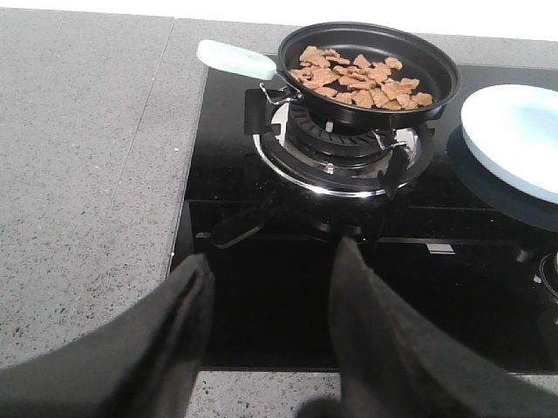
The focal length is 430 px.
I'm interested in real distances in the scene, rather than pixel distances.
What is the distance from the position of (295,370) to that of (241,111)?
28.8 centimetres

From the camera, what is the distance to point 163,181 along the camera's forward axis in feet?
1.290

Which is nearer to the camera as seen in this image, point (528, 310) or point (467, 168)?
point (528, 310)

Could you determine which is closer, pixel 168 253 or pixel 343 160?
pixel 168 253

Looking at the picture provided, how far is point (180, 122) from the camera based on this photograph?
1.504 ft

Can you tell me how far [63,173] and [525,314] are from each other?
0.399 meters

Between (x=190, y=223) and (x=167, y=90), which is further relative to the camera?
(x=167, y=90)

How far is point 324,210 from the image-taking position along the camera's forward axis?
377 mm

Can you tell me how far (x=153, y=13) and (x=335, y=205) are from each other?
17.39 inches

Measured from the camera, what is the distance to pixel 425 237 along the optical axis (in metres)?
0.362

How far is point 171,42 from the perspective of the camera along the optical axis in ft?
1.910

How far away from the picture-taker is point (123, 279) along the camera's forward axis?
318 millimetres

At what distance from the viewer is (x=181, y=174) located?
15.83 inches

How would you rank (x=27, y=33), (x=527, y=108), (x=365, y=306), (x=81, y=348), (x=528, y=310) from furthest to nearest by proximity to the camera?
(x=27, y=33) > (x=527, y=108) > (x=528, y=310) > (x=365, y=306) > (x=81, y=348)

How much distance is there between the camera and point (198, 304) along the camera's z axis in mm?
102

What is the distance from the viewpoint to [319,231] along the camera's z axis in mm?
359

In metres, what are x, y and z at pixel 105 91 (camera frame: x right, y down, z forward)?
(-0.198, -0.112, 0.490)

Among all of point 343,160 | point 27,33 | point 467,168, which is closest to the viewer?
point 343,160

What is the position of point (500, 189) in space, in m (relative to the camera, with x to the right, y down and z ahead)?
(0.211, 0.000, 0.411)

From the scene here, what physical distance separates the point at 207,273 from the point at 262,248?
0.233m

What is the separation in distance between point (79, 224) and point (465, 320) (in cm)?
30.7

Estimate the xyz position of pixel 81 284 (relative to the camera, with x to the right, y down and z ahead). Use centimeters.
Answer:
(-14.4, 6.9, 31.3)

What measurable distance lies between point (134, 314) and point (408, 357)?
0.052m
